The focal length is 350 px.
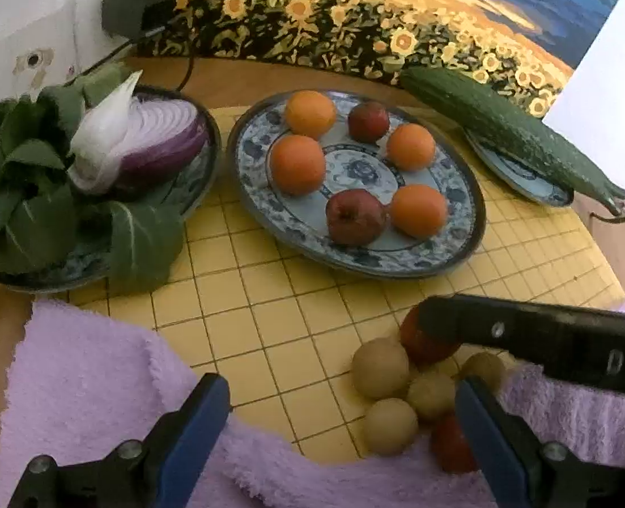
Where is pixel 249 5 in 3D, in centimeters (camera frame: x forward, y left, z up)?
(27.4, 6.7, 24.6)

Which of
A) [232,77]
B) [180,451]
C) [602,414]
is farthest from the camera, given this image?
[232,77]

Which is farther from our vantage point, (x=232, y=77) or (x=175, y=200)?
(x=232, y=77)

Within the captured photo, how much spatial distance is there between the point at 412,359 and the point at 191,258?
0.406 ft

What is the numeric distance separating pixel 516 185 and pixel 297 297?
222 mm

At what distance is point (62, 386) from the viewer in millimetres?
116

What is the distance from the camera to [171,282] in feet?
0.544

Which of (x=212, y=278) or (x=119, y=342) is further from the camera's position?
(x=212, y=278)

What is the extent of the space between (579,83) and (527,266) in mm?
302

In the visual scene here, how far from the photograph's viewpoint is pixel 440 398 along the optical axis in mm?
137

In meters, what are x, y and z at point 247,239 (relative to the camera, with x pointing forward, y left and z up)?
(0.190, 0.036, 0.008)

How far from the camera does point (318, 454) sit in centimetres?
13.2

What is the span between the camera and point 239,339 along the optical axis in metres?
0.157

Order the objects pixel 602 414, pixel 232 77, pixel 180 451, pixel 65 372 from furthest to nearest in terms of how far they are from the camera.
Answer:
pixel 232 77, pixel 602 414, pixel 65 372, pixel 180 451

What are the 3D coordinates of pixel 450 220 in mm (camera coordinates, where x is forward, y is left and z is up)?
(222, -93, 24)

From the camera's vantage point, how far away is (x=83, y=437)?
107 mm

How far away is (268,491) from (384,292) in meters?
0.120

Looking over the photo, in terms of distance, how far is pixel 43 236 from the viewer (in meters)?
0.114

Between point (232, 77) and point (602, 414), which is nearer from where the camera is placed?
point (602, 414)

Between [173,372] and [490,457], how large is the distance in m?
0.122

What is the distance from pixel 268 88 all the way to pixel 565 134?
1.303 ft

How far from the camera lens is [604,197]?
0.275 metres

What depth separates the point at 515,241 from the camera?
9.48 inches
